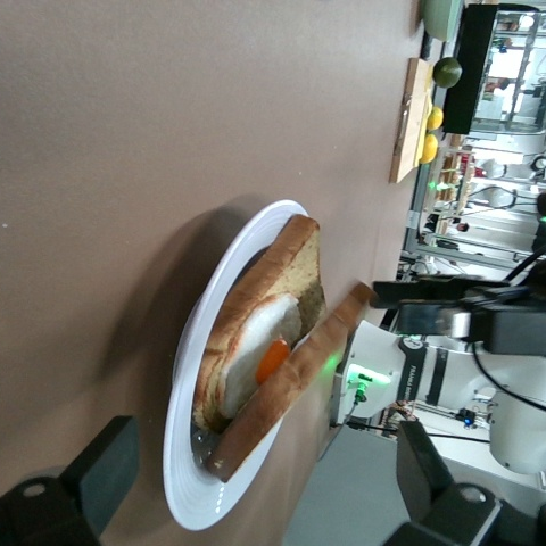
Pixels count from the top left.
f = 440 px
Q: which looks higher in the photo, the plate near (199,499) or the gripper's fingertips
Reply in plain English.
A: The gripper's fingertips are higher in the photo.
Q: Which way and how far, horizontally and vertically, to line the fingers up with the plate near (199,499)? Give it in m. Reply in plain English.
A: Aligning the claw with the plate near (199,499) in the gripper frame takes 0.048 meters to the left and 0.081 meters down.
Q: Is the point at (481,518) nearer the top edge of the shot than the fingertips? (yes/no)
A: No.
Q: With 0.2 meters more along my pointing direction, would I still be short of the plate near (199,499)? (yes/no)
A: no
